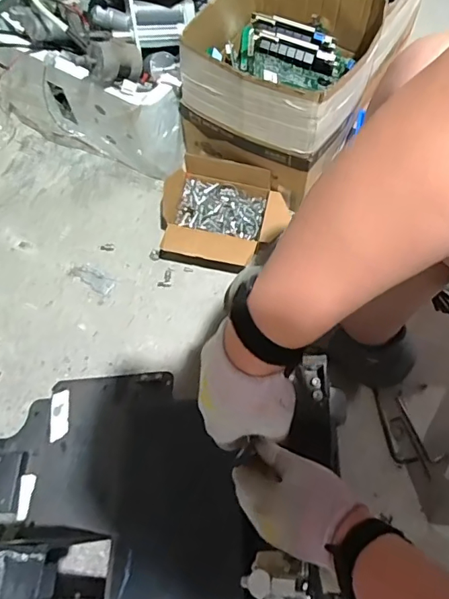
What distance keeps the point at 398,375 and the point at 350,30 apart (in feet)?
1.96

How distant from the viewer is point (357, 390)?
753 mm

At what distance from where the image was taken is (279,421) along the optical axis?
0.42m

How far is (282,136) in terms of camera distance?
0.71 metres

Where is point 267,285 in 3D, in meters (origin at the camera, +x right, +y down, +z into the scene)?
(0.030, -0.010, 0.329)

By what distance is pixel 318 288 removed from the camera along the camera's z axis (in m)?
0.31

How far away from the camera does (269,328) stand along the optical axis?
34.5cm

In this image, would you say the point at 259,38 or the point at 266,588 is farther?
the point at 259,38

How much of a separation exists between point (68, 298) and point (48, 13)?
447mm

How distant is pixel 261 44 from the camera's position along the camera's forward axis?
741 millimetres

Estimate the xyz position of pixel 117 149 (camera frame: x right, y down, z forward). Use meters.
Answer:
(-0.199, -0.282, 0.897)

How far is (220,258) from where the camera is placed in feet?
2.60

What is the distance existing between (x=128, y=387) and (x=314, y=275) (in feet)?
1.36

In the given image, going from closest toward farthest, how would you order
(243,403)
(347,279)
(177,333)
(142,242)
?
(347,279), (243,403), (177,333), (142,242)

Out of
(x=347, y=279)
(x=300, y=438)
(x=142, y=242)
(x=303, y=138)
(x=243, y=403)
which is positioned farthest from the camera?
(x=142, y=242)

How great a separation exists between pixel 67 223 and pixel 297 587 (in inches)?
27.27

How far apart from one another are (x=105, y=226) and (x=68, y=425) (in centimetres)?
36.5

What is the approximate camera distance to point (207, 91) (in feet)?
2.34

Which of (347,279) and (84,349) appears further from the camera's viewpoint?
(84,349)

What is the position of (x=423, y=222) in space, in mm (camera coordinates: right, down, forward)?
(113, -43, 259)

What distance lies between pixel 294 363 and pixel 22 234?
686 mm

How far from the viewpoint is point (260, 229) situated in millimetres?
832

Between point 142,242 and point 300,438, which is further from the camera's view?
point 142,242
